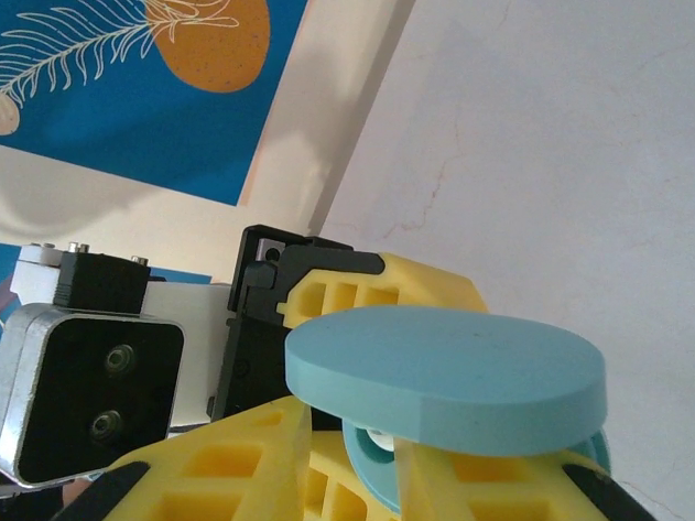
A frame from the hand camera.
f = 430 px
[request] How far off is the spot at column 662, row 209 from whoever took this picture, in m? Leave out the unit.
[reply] 0.330
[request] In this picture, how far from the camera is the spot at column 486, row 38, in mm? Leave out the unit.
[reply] 498
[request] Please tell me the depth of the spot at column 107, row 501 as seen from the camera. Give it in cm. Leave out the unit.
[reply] 5.4
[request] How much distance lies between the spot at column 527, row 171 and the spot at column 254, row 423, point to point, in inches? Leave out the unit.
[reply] 16.5
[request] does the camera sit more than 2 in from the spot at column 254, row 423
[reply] Yes.
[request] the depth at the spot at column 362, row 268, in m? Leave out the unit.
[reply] 0.130
